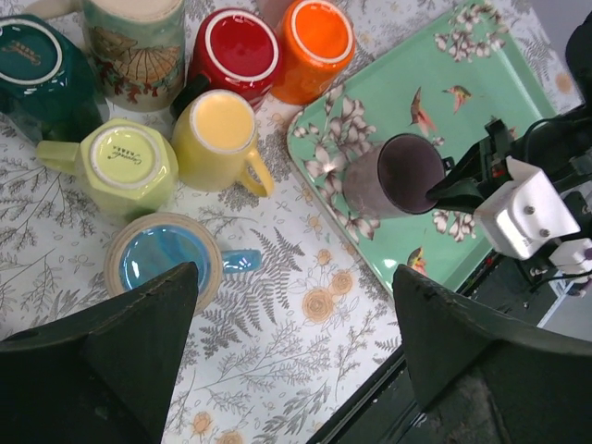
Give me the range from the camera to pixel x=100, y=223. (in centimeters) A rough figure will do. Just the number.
35

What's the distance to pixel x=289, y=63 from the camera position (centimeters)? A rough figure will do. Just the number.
37

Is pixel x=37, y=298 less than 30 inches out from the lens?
yes

